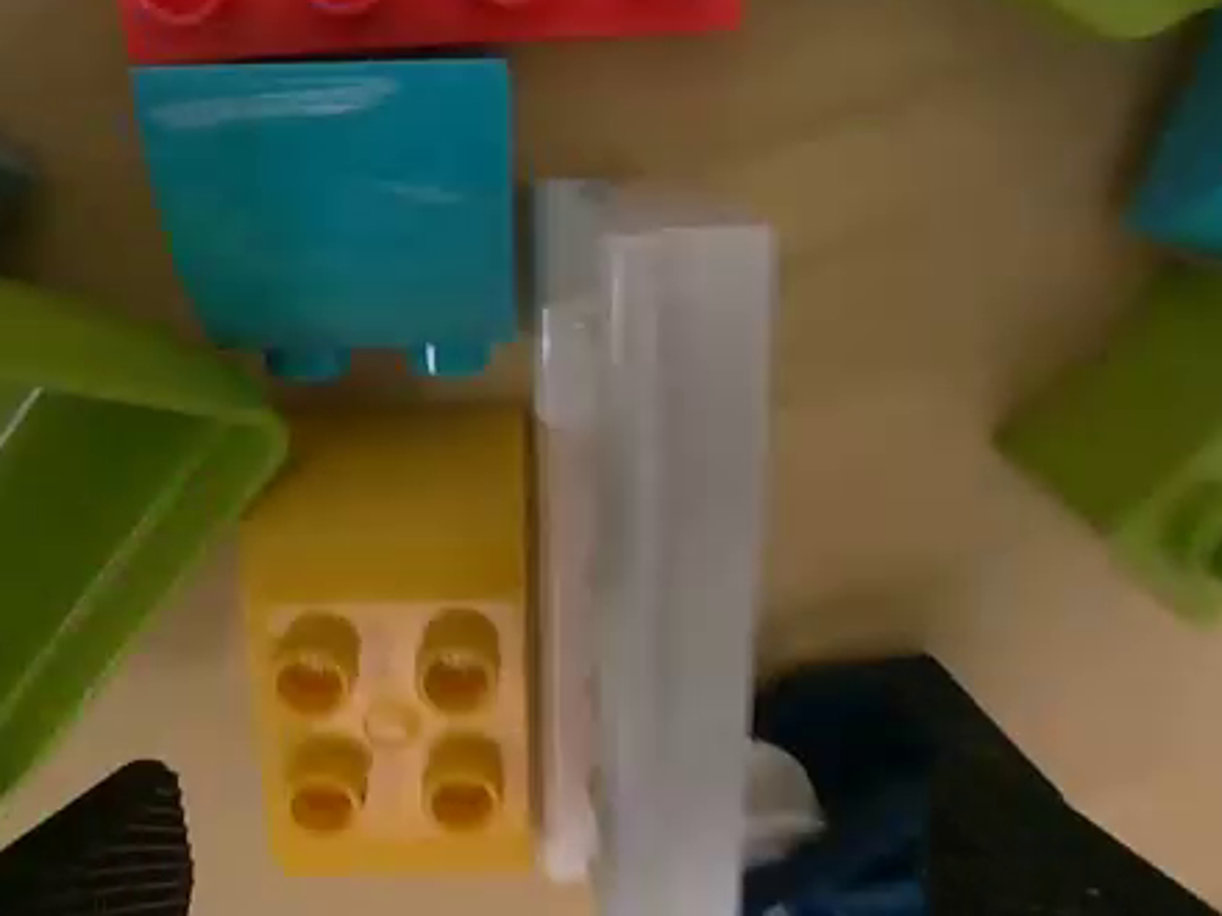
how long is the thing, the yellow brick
0.055m.

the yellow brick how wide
0.031m.

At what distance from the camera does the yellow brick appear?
0.120m.

